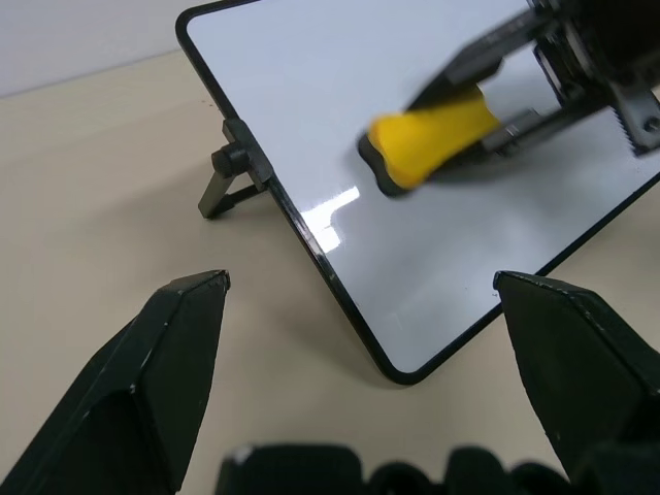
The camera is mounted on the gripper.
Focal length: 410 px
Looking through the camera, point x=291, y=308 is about twenty-one centimetres away.
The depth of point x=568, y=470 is seven centimetres.
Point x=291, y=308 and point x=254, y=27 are fourteen centimetres apart.
